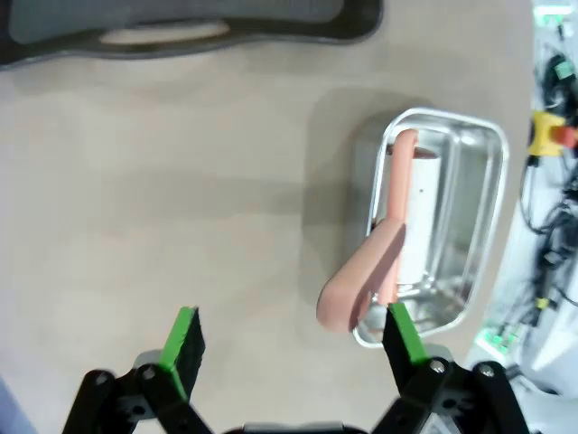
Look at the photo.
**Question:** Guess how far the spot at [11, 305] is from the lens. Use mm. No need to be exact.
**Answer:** Approximately 206 millimetres.

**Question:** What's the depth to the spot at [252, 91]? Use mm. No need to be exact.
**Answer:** Approximately 212 millimetres.

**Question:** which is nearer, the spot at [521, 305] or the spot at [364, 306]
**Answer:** The spot at [364, 306].

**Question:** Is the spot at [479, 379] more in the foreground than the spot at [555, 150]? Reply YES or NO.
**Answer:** YES.

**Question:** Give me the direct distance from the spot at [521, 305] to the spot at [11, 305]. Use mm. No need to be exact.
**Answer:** Approximately 946 millimetres.

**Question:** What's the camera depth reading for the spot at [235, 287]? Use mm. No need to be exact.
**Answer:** Approximately 258 millimetres.

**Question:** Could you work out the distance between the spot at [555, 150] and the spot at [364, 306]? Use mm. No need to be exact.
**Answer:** Approximately 569 millimetres.

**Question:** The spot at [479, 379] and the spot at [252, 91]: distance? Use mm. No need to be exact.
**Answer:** Approximately 207 millimetres.

